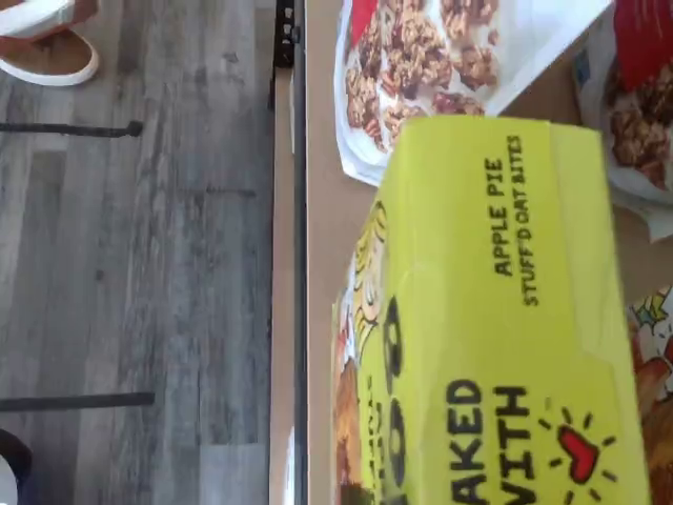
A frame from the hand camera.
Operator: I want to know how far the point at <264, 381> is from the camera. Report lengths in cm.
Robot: roughly 99.9cm
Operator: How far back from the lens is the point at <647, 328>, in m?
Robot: roughly 0.252m
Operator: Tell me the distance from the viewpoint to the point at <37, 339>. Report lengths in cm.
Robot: roughly 97.6cm
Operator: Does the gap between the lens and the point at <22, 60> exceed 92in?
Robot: no
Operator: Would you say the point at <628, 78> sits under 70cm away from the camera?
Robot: yes
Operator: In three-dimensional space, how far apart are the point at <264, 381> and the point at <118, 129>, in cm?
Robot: roughly 51.8cm
